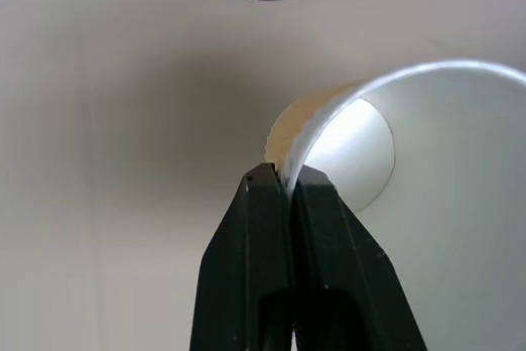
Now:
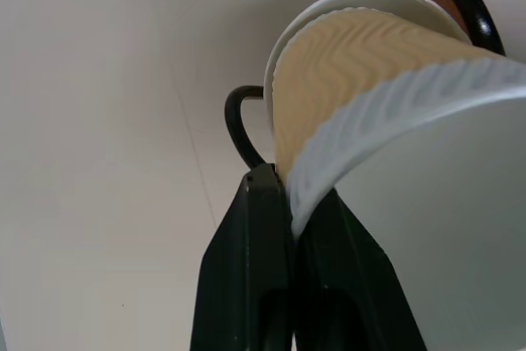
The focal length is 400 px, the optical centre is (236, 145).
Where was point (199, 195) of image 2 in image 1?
[58, 41]
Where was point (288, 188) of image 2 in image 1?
on the gripper
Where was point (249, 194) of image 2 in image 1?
on the gripper
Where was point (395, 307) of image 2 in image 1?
on the gripper
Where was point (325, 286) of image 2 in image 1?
on the gripper
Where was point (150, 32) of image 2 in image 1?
out of view
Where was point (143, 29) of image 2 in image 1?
out of view
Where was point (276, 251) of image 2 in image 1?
on the gripper
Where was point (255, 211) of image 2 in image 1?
on the gripper
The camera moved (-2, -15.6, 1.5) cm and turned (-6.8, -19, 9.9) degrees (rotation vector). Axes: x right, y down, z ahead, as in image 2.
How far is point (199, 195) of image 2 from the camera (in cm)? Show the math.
In image 1: (58, 41)
Lens distortion: small
Corrected for the turn = (58, 41) rotated by (6.8, 19, -9.9) degrees = (180, 20)
Parallax in y = 20 - 195 = -175 px
Pixels from centre = 20 - 145 = -125 px
Depth = (focal length · move down - pixels from centre · move ahead) / parallax = (400 · (-15.6) - (-125) · 1.5) / (-175) = (-6240 - (-187.5)) / (-175) = -6052.5 / (-175) = 34.6 cm
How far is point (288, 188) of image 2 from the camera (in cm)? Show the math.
In image 1: it moves with the camera, so can't triangulate
Estimated depth ≈ 7.5 cm
